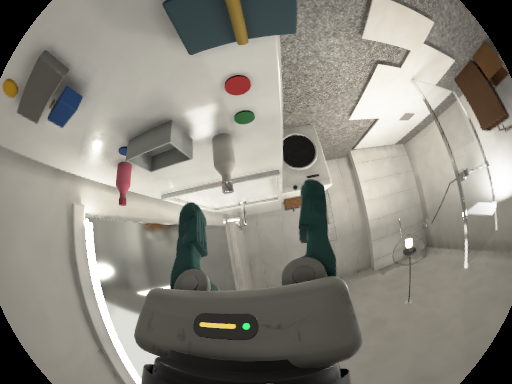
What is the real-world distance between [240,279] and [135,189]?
2.318 meters

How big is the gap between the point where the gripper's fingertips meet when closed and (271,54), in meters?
0.290

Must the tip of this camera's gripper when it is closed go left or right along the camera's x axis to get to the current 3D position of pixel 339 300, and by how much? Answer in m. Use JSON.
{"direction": "right", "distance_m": 0.026}

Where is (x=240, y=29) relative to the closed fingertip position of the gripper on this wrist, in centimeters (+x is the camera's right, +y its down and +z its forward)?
(-1.5, -21.2, 1.9)

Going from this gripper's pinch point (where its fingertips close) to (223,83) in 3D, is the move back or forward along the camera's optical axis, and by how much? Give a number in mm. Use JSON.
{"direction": "forward", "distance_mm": 175}

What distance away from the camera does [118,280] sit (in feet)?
1.885

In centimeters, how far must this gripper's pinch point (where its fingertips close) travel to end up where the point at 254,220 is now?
342.1

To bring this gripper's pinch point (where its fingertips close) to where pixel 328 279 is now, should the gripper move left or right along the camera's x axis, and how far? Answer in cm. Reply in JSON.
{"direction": "right", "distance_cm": 2.6}

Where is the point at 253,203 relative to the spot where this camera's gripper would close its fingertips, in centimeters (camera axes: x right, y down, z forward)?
(-2.3, 11.7, 170.8)

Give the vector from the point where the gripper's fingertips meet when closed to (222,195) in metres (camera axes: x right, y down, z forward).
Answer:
(-0.258, 0.019, 1.181)

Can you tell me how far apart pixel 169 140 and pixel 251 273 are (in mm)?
3463

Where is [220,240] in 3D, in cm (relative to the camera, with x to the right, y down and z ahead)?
(-48.3, 66.0, 220.0)

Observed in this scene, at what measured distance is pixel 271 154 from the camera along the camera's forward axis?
0.703 meters

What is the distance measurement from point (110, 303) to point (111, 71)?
922mm

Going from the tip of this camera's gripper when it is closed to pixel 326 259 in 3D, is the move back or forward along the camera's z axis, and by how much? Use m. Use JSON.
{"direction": "back", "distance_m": 0.059}

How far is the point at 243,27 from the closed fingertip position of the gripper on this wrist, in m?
0.216

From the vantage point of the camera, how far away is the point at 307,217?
86 mm

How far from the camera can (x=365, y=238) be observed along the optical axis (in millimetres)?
3051

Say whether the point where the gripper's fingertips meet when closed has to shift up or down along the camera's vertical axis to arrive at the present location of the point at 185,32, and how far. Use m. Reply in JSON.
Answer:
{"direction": "up", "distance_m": 0.214}

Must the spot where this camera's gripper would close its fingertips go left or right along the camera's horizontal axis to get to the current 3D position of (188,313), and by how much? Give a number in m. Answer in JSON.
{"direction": "left", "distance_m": 0.016}
